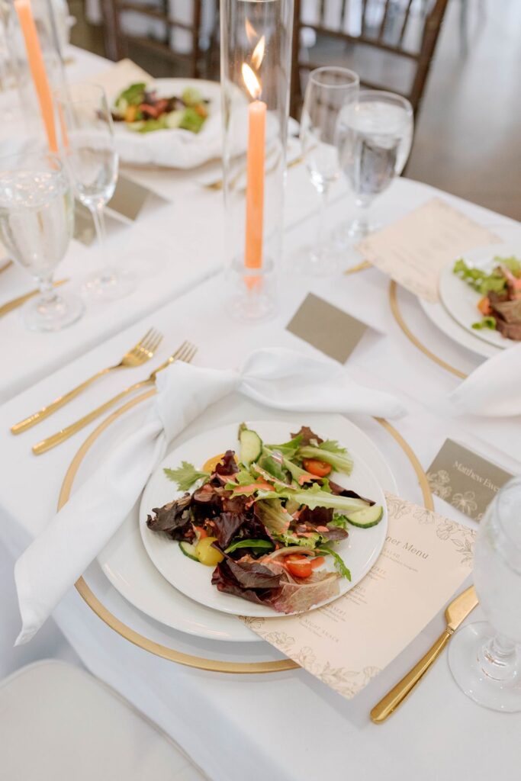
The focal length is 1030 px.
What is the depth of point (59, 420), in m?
1.016
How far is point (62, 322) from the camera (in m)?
1.152
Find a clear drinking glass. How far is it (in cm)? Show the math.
Location: (91, 171)
Edges: (78, 84), (111, 299)
Size in the image = sqrt((111 - 78)^2 + (299 - 84)^2) = 218 px
Actual size: about 24.4 cm
Depth = focal length * actual size / size in the image = 1030 * 24.4 / 218 = 115.3 cm
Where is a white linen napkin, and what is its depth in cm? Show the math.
Location: (149, 451)
Edges: (14, 573), (321, 360)
Size in the image = sqrt((321 - 14)^2 + (573 - 360)^2) = 374 px
Actual size: about 33.8 cm
Depth = focal length * actual size / size in the image = 1030 * 33.8 / 374 = 93.1 cm
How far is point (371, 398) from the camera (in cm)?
98.5
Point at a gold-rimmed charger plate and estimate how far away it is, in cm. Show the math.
Location: (164, 648)
Edges: (76, 589), (429, 501)
Size in the image = sqrt((429 - 76)^2 + (589 - 501)^2) = 364 px
Actual size: about 29.1 cm
Depth = focal length * actual size / size in the image = 1030 * 29.1 / 364 = 82.3 cm
